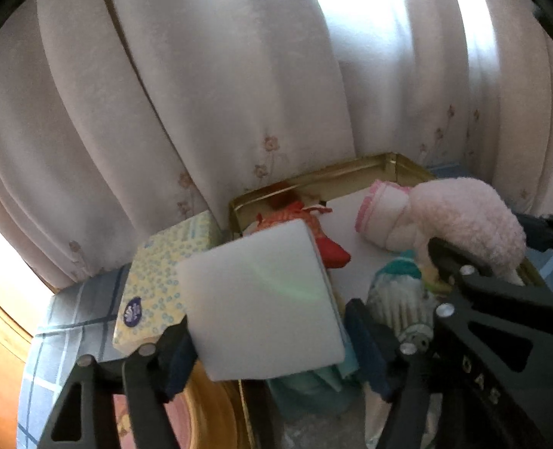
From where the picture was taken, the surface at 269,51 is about 16.7 cm away.
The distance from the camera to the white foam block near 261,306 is 8.0 cm.
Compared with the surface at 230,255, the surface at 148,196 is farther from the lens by 14.9 cm.
